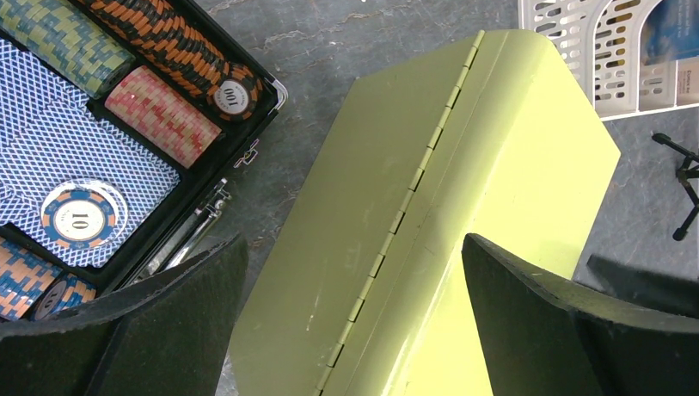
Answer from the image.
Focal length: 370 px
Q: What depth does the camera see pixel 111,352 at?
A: 7cm
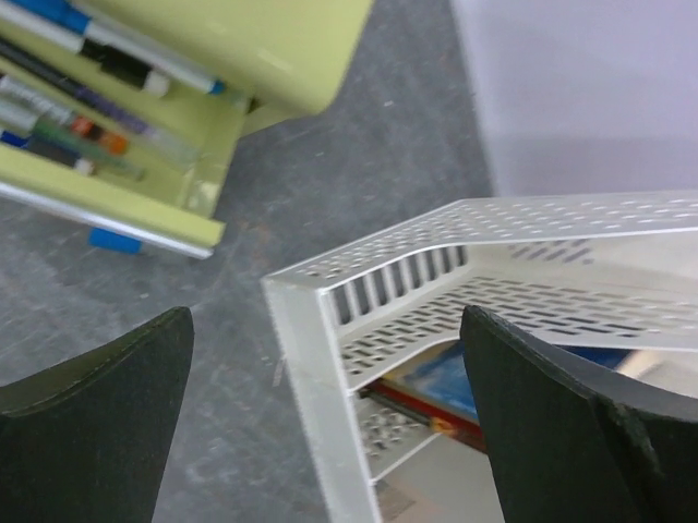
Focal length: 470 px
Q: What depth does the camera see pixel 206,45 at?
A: 19cm
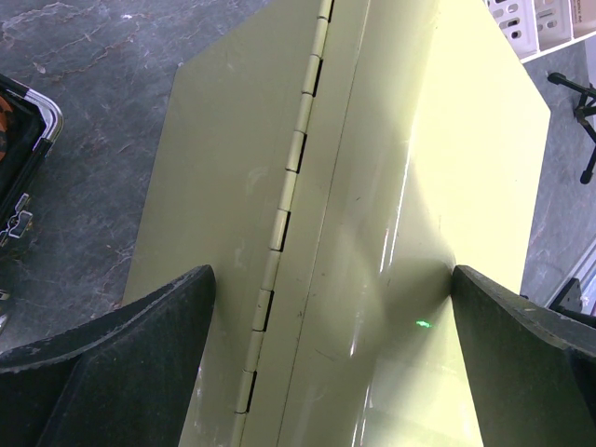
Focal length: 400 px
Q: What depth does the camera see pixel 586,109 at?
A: 60cm
